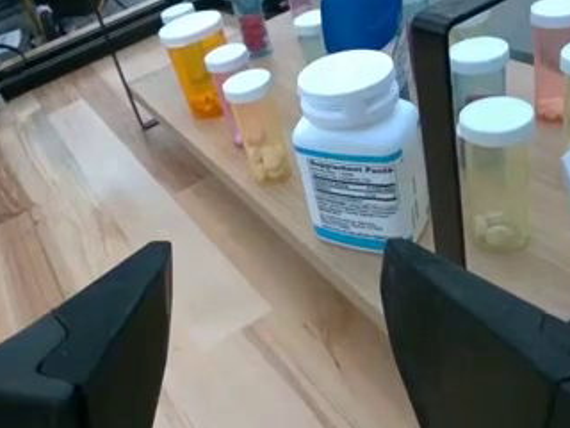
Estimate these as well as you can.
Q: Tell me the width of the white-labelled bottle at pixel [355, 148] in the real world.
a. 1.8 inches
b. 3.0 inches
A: a.
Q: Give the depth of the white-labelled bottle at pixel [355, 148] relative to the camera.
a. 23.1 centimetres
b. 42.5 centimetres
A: a.
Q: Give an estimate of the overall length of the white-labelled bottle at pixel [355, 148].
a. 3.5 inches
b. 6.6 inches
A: a.
